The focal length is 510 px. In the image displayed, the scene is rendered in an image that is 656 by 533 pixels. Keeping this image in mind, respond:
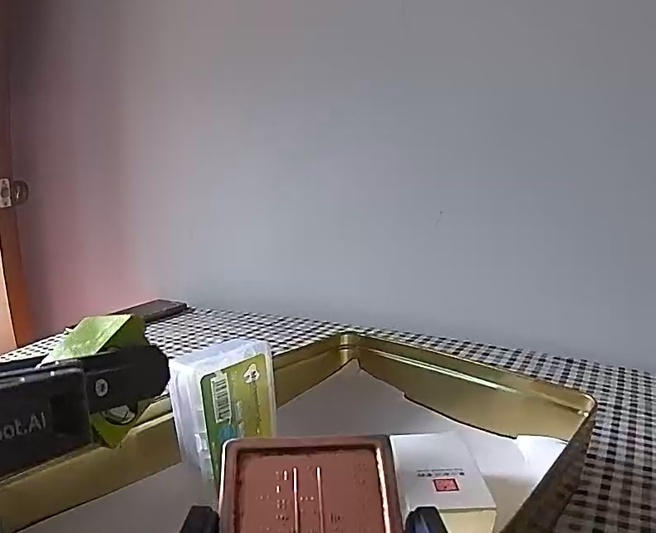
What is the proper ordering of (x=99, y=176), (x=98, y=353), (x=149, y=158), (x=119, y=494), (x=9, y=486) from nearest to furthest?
(x=98, y=353) → (x=9, y=486) → (x=119, y=494) → (x=149, y=158) → (x=99, y=176)

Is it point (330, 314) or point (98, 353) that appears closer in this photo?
point (98, 353)

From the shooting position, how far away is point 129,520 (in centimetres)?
22.0

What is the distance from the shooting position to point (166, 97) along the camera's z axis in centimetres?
71.4

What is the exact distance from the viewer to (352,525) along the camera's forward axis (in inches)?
3.88

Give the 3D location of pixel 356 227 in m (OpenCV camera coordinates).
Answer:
(0.033, -0.047, 0.596)

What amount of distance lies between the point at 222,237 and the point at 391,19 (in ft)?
1.200

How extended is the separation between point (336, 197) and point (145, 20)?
45.1 cm

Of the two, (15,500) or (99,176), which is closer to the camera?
(15,500)

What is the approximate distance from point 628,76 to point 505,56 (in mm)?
128

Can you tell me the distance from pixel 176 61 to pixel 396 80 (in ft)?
1.130

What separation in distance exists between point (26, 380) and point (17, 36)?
45.44 inches

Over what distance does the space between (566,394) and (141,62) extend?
0.748 meters

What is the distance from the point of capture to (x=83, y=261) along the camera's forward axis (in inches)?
34.13

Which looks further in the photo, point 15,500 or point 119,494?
point 119,494

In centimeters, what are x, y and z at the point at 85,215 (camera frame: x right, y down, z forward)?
(-42.8, -10.9, 84.4)

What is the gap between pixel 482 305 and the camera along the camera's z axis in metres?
0.533

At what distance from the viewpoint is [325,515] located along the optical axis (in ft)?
0.329

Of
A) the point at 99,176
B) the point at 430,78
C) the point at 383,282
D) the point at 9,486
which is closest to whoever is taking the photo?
the point at 9,486

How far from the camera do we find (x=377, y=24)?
54.3 cm

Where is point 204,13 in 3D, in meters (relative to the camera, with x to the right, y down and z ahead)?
(-0.168, -0.374, 0.658)

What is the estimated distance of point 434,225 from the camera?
1.804 feet

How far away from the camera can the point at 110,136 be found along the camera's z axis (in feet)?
2.572
